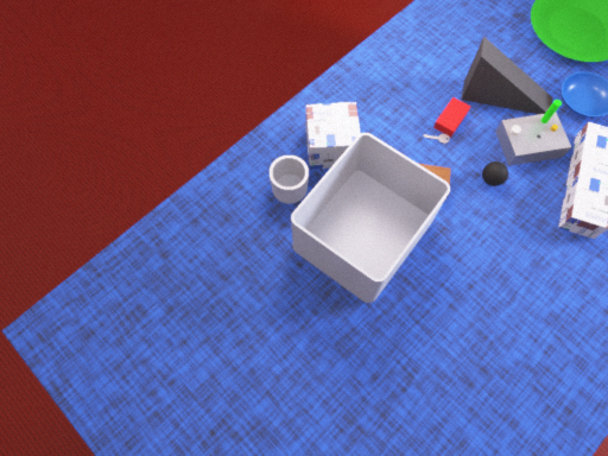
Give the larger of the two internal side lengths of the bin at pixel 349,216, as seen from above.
Roughly 19 cm
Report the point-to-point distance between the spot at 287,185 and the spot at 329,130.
Roughly 12 cm
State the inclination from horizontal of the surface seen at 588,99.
Roughly 0°
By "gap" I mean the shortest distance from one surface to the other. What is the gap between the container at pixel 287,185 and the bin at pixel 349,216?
Roughly 4 cm
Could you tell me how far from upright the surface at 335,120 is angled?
Roughly 90°
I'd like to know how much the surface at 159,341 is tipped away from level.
Roughly 0°
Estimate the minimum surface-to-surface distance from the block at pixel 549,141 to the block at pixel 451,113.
Roughly 6 cm
